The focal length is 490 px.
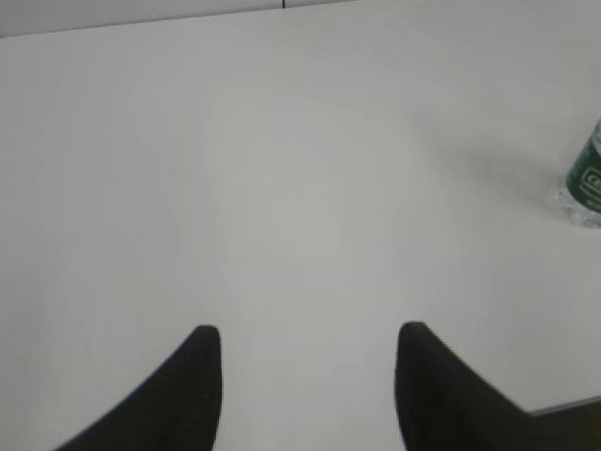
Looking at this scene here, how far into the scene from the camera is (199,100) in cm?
53.8

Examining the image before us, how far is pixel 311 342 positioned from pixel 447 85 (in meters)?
0.34

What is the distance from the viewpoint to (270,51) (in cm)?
59.2

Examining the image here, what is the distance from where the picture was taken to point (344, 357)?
1.184 ft

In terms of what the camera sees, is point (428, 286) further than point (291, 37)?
No

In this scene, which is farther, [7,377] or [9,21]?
[9,21]

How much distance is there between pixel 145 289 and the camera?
15.61 inches

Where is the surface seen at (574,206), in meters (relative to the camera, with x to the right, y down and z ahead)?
(0.236, -0.017, 0.432)

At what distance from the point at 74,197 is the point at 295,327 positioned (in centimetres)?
24.2

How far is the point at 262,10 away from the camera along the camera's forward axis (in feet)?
2.12

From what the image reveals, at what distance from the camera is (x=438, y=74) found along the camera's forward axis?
565 millimetres

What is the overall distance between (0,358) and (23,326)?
2.7cm

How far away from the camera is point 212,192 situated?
458mm

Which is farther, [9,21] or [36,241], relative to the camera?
[9,21]

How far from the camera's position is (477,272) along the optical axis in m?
0.41

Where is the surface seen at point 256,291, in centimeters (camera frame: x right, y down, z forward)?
(-3.5, 5.2, 39.5)

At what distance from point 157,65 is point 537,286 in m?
0.46

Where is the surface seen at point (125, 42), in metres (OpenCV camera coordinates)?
(-0.213, -0.222, 0.603)

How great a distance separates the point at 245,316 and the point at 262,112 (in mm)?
239

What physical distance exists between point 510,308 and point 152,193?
0.32 meters

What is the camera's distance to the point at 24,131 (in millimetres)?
509
